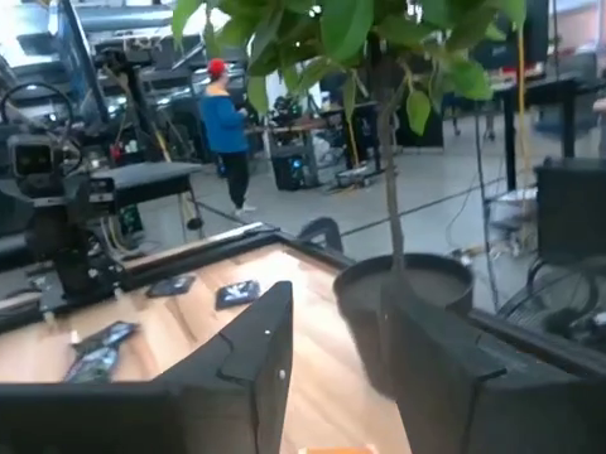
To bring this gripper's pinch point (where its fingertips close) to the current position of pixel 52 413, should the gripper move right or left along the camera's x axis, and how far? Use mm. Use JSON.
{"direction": "left", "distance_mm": 31}

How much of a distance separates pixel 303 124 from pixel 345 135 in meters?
0.558

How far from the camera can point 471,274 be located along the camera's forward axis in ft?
1.138

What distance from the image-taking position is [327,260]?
67.6 cm

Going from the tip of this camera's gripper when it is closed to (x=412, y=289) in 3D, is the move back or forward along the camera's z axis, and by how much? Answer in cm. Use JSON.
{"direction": "forward", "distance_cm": 25.6}

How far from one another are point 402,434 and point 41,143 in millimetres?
538

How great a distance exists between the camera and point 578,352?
0.351 meters

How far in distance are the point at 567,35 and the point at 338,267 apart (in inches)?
167.94

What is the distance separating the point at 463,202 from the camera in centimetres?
376.1

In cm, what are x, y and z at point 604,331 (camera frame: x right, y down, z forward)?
(78.0, 27.0, 105.2)

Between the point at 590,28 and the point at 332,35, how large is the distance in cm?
455.4

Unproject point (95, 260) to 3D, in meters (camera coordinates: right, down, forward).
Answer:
(-0.356, 0.057, 0.697)

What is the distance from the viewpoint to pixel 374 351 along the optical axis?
34.2 cm

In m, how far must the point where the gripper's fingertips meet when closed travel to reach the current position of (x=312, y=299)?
0.464

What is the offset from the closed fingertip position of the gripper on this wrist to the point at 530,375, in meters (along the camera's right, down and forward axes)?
(0.024, 0.003, -0.049)

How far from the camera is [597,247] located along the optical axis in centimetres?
204.1

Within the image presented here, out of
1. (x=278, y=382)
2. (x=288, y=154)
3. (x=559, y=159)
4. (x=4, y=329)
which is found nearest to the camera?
(x=278, y=382)

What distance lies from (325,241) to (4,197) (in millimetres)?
501

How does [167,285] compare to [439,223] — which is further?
[439,223]

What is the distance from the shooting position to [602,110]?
7.105 ft

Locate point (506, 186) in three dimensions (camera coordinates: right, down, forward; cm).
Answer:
(179.9, -36.2, 360.5)

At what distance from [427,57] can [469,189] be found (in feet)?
13.828

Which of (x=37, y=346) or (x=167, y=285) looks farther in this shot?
(x=167, y=285)

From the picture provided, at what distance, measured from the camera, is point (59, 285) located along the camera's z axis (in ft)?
2.415

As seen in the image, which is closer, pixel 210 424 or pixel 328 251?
pixel 210 424

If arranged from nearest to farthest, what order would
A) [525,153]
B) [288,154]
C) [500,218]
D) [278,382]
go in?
1. [278,382]
2. [500,218]
3. [525,153]
4. [288,154]

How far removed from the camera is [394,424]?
1.089 feet
